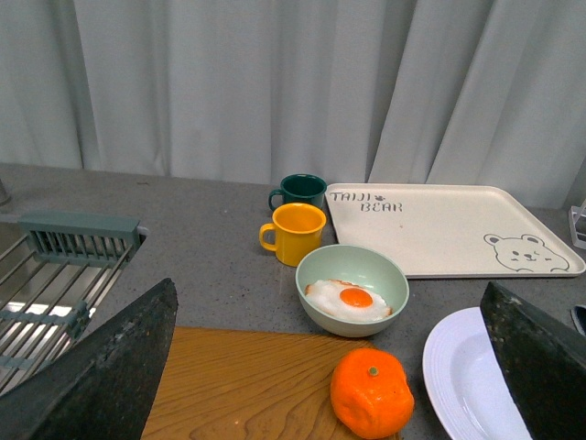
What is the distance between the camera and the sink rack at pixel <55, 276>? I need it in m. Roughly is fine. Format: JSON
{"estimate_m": 0.58}

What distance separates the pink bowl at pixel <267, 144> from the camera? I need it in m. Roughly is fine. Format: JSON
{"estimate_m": null}

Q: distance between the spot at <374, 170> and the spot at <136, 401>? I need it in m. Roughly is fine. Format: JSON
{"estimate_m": 0.68}

